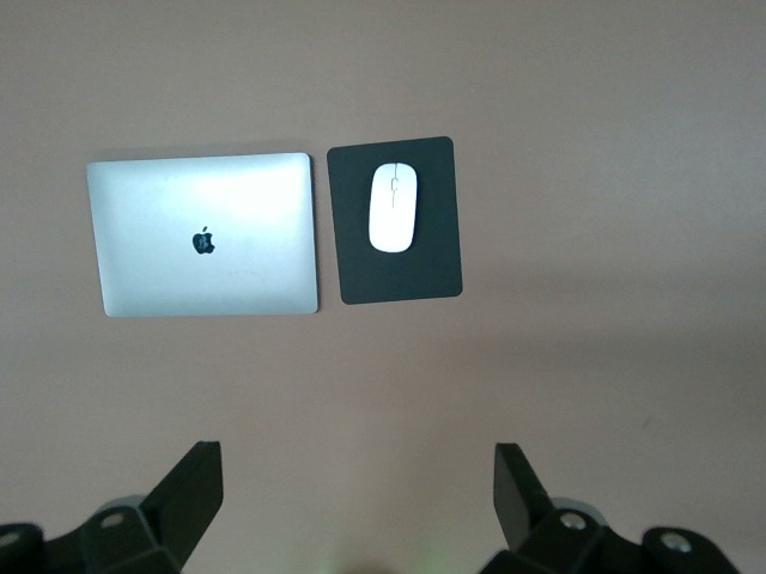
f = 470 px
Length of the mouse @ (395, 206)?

11.4 cm.

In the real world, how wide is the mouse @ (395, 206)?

The mouse @ (395, 206): about 5.9 cm.

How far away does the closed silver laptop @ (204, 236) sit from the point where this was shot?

62.5 cm from the camera.

